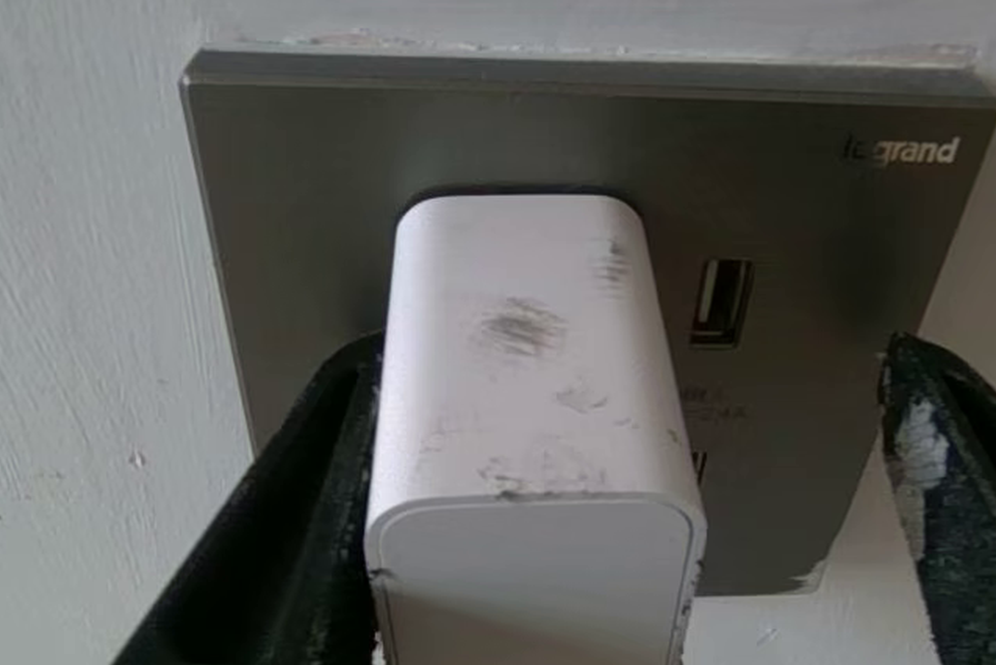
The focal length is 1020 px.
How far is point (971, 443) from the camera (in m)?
0.10
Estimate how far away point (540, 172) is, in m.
0.11
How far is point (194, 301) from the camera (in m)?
0.14
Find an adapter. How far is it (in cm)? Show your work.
Location: (529, 487)
Endpoints: (369, 498), (698, 498)
Size in pixels = 698 − 369 = 329 px
Physical size ≈ 2.7 cm
Depth = focal length × physical size ÷ size in pixels = 1020 × 2.7 ÷ 329 = 8.4 cm
